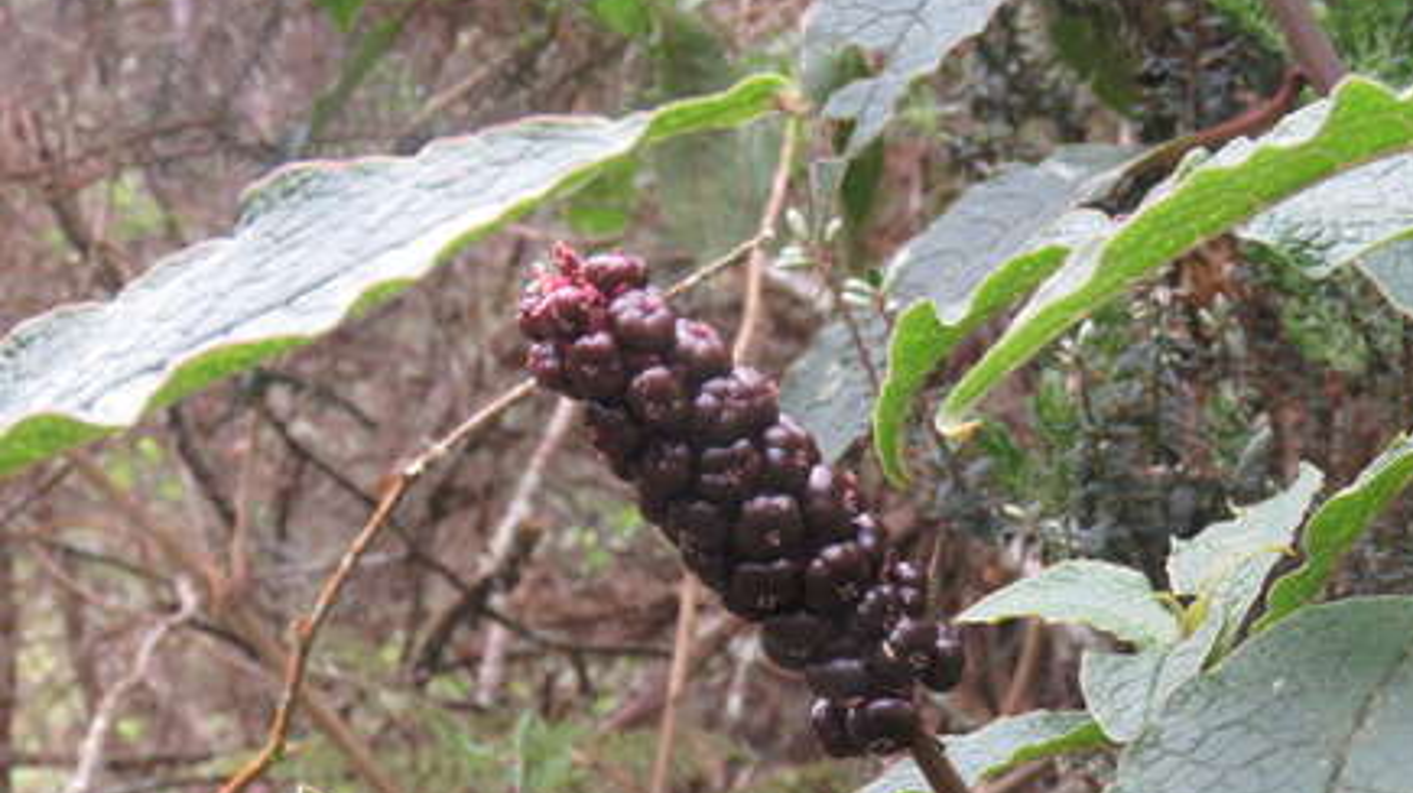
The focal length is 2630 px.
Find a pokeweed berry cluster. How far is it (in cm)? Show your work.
Position in the image: (742, 498)
Endpoints: (553, 258), (917, 726)
Size in the image = √((917 - 553)² + (726 - 258)²) = 593 px
True size ≈ 9.5 cm
Distance from the camera = focal length · true size / size in the image = 2630 · 9.5 / 593 = 42.1 cm
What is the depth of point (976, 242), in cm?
61.0
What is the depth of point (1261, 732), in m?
0.410
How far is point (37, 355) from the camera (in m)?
0.440
